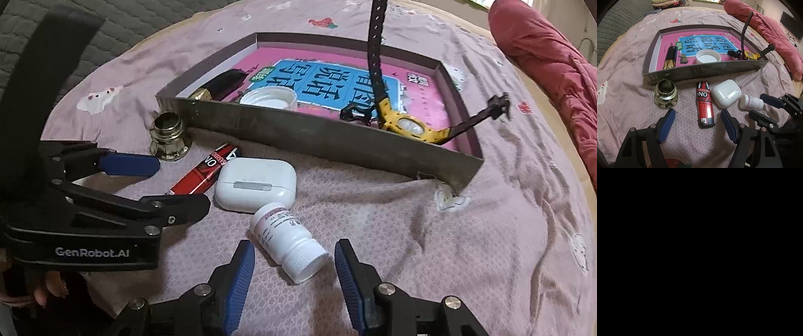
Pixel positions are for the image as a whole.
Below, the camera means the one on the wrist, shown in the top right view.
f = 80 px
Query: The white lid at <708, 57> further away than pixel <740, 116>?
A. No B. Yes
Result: B.
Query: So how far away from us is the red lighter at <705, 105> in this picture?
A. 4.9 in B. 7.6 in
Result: A.
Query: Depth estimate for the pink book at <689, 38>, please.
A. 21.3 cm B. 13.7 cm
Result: A.
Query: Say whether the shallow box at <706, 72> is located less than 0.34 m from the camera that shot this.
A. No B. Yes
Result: B.
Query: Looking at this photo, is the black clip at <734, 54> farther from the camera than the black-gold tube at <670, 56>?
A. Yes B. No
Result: A.
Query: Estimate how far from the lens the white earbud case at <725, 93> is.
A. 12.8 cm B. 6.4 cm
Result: A.
